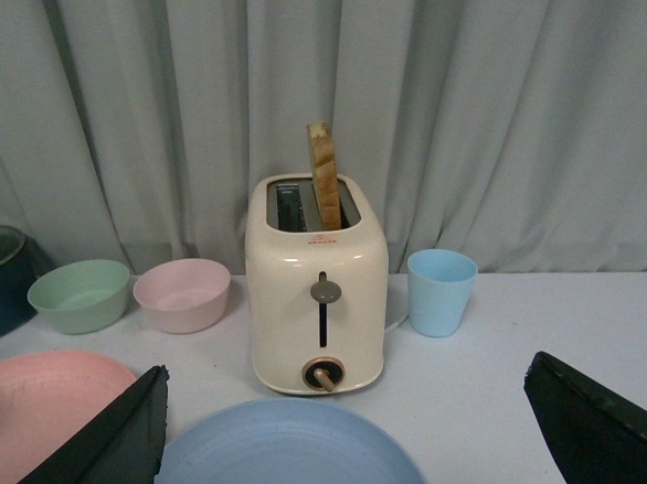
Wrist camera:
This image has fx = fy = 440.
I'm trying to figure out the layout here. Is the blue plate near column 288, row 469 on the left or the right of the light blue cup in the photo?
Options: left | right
left
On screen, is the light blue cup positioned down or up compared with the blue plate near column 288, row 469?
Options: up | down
up
